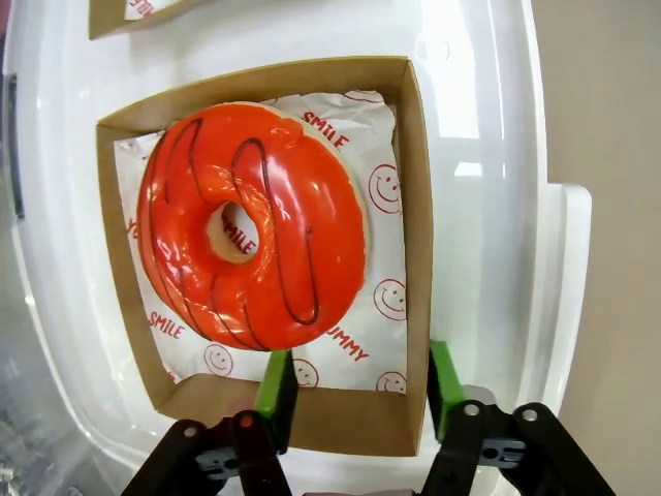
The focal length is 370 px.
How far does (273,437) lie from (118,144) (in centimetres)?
13.3

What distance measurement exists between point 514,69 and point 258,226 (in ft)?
0.339

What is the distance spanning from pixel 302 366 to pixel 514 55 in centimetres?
15.7

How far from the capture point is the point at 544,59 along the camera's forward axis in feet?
0.366

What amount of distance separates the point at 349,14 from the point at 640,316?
0.582ft

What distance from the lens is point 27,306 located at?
195 mm

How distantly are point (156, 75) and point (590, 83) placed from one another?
7.50 inches

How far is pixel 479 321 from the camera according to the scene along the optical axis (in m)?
0.140

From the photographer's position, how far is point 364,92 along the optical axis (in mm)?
116

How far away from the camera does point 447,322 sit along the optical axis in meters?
0.145

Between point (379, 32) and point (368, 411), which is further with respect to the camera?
point (368, 411)

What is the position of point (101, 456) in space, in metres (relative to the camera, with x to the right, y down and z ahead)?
(-0.195, 0.172, 0.243)

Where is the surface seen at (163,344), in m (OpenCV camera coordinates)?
(-0.083, 0.045, 0.171)

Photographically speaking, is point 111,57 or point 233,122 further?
point 111,57

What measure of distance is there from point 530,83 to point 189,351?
0.189 meters

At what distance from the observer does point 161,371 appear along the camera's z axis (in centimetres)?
17.1

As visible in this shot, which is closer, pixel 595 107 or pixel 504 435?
pixel 504 435

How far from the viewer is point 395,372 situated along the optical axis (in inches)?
6.15

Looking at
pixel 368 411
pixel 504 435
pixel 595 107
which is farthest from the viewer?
pixel 368 411

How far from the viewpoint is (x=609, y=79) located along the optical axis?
0.344ft

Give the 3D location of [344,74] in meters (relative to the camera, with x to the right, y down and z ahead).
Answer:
(0.004, -0.056, 0.108)

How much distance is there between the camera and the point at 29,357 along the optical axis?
196 millimetres

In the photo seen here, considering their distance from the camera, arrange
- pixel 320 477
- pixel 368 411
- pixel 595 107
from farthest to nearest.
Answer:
pixel 320 477 > pixel 368 411 > pixel 595 107
